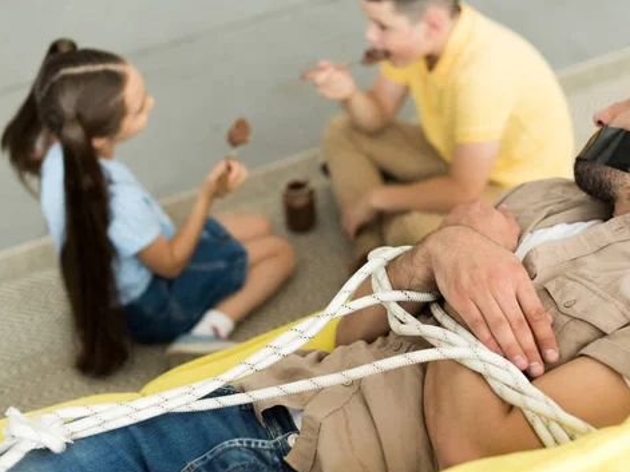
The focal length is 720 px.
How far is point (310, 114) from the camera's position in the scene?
249 centimetres

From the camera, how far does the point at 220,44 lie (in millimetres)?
2793

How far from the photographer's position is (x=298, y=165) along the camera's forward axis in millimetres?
2321

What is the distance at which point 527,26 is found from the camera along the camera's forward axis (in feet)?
9.15

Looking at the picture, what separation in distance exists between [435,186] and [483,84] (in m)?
0.28

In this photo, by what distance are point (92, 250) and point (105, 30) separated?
61.6 inches

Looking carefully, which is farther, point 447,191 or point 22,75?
point 22,75

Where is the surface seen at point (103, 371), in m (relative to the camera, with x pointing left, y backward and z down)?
(0.51, -1.77, 0.33)

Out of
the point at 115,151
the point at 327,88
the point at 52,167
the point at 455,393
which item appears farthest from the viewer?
the point at 115,151

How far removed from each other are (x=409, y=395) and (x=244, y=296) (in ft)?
3.03

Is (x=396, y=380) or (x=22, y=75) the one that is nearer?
(x=396, y=380)

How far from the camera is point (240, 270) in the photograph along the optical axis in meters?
1.89

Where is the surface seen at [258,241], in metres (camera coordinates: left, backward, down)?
(0.15, -1.98, 0.01)

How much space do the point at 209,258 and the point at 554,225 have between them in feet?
3.20

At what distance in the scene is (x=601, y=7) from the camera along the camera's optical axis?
113 inches

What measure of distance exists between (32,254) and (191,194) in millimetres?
479

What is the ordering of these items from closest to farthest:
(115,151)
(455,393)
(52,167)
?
(455,393)
(52,167)
(115,151)

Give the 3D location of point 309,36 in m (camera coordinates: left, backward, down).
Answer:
(0.02, -2.80, -0.78)

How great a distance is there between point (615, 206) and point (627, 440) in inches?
22.3

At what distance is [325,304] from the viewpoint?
1965mm

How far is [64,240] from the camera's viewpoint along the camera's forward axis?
5.27 ft

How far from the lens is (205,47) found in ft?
9.12

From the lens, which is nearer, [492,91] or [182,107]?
[492,91]
